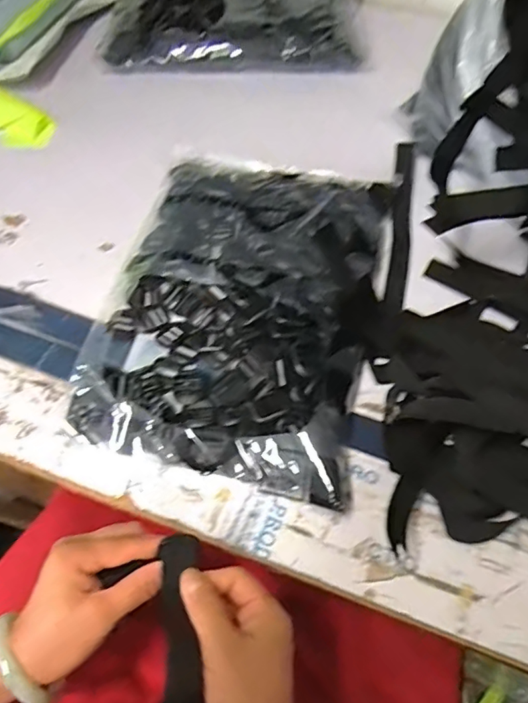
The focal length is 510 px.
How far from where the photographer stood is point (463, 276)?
1.829 ft

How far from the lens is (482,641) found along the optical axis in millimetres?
388

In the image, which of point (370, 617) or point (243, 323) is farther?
point (243, 323)

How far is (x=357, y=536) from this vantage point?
433mm

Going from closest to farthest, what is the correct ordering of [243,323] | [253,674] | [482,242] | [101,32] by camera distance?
1. [253,674]
2. [243,323]
3. [482,242]
4. [101,32]

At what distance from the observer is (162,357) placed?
530mm

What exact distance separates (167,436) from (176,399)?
1.77 inches

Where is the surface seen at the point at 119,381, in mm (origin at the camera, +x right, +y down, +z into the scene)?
(-142, 30, 504)

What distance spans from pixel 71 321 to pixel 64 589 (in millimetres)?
302

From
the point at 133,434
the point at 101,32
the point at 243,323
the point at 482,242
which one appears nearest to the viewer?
the point at 133,434

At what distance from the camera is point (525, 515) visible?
42.0cm

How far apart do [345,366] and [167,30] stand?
0.591 metres

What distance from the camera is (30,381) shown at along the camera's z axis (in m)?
0.528

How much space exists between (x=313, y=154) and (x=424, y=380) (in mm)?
536

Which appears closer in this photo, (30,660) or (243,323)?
(30,660)

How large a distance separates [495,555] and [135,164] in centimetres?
77.5

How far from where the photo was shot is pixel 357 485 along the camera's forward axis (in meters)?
0.458

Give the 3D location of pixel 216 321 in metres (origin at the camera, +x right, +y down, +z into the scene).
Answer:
(-0.050, -0.031, 0.551)

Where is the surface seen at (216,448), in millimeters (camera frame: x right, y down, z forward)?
(-43, 89, 462)

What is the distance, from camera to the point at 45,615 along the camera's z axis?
33.8 centimetres

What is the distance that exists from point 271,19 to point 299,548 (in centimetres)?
72.3

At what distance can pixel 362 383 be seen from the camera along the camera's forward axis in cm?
51.2
